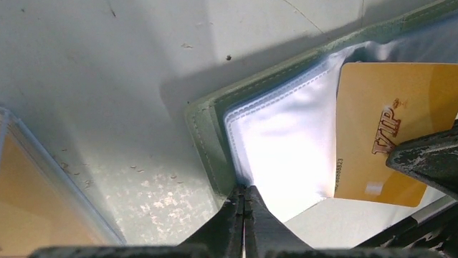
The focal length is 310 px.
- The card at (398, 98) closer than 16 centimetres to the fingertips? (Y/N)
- Y.
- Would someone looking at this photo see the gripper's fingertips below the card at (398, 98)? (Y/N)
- Y.
